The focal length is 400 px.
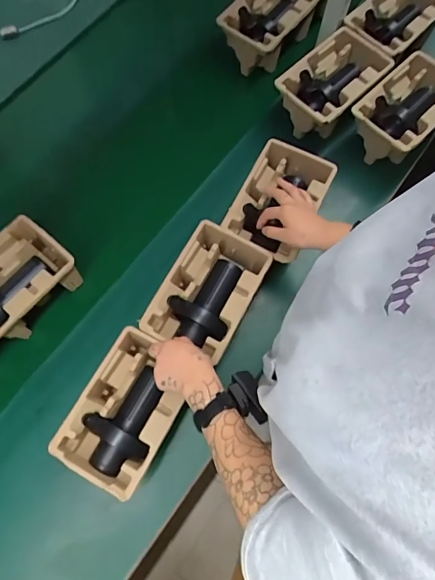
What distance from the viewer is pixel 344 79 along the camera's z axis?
2.664 feet

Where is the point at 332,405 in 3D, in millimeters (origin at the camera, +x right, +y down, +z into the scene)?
(79, 79, 272)

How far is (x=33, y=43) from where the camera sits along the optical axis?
983 millimetres

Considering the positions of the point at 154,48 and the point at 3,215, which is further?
the point at 154,48

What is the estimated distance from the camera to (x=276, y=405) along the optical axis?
13.80 inches

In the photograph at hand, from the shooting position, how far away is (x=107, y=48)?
1071 millimetres

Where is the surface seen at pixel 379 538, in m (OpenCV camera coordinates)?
(0.086, 0.132, 0.210)

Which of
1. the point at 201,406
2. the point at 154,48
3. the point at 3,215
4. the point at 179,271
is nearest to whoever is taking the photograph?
the point at 201,406

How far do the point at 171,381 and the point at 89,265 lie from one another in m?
0.668

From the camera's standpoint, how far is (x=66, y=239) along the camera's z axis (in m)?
1.077

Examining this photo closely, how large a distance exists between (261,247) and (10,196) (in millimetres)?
624

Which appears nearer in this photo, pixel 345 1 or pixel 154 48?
pixel 345 1

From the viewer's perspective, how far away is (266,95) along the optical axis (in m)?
1.049

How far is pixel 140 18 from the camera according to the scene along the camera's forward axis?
1063 mm

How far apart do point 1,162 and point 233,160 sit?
516 mm

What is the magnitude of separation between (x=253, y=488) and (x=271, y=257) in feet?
1.254

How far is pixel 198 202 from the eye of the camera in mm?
841

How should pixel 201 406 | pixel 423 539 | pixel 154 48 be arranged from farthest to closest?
pixel 154 48, pixel 201 406, pixel 423 539

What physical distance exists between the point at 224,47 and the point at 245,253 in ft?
1.576

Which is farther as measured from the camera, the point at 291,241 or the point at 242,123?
the point at 242,123

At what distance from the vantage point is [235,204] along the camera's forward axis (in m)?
0.717

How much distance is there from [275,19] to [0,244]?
0.740m

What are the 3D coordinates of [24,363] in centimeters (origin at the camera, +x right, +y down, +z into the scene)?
(-37.7, 14.4, 77.2)
